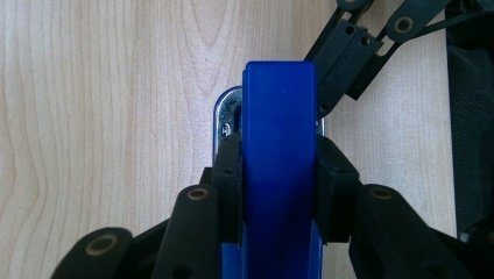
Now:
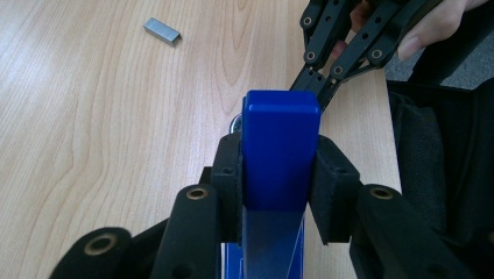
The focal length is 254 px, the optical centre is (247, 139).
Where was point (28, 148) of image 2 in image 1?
out of view
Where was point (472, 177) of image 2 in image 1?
out of view
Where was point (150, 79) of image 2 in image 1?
[85, 43]
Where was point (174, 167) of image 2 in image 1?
[138, 181]
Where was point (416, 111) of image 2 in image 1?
[466, 57]
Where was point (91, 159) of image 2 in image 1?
[20, 175]
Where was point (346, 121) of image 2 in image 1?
[382, 96]
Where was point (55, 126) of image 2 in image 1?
out of view
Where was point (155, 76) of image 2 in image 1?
[92, 37]
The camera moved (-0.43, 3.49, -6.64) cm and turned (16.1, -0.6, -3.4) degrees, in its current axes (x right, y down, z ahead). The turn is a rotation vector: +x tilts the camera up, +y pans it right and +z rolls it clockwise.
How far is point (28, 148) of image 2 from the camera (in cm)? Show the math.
In image 1: out of view, so can't triangulate
Estimated depth ≈ 20.1 cm
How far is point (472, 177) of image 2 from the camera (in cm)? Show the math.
In image 1: out of view, so can't triangulate
Estimated depth ≈ 22.1 cm
